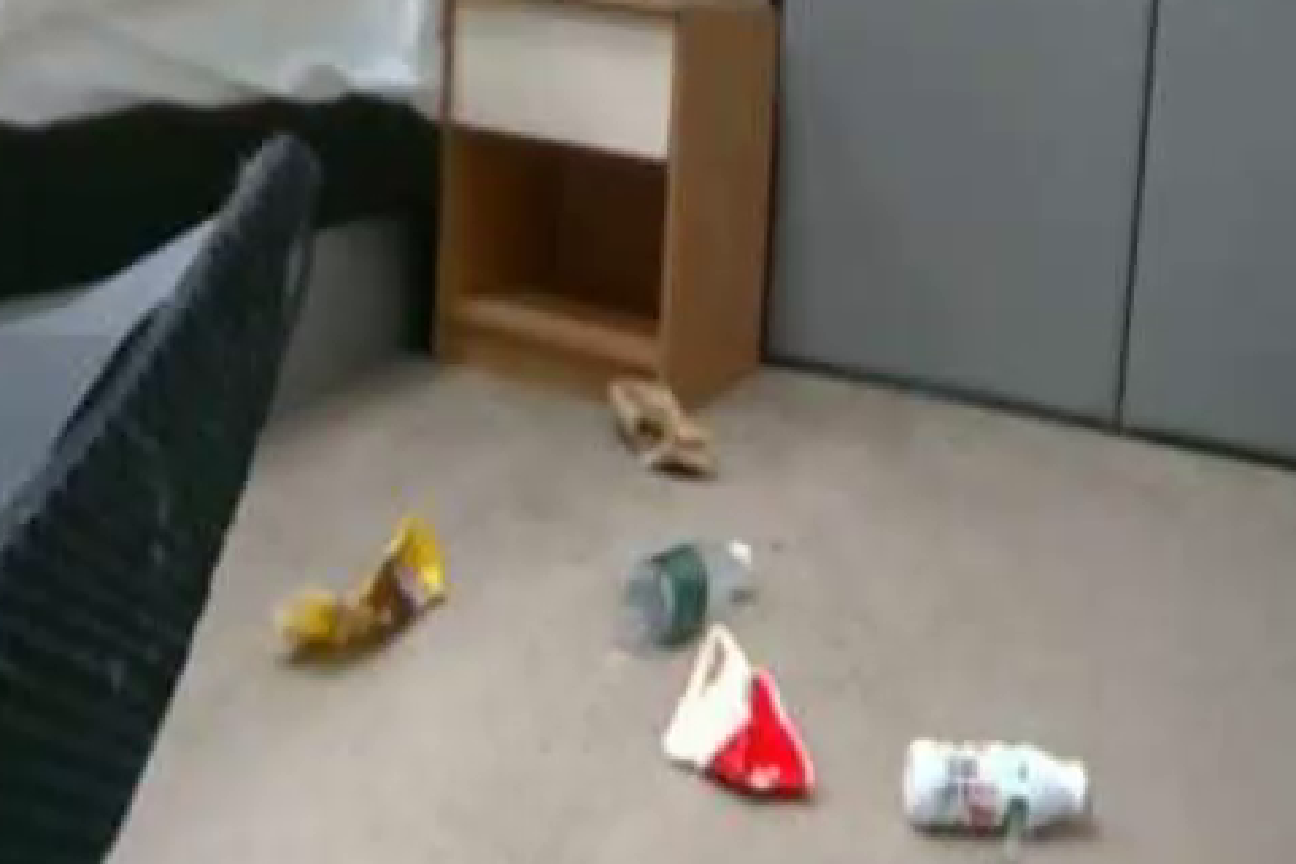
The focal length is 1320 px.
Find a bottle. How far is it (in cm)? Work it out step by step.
Pixel: (965, 787)
Endpoints: (902, 783), (1089, 790)
Span in pixels = √((1089 - 902)² + (790 - 783)²) = 187 px
Real span ≈ 14.4 cm
Distance from the camera = focal length × real span / span in pixels = 1320 × 14.4 / 187 = 101.6 cm
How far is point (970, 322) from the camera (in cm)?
201.6
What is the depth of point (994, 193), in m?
1.985
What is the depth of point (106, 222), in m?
1.361
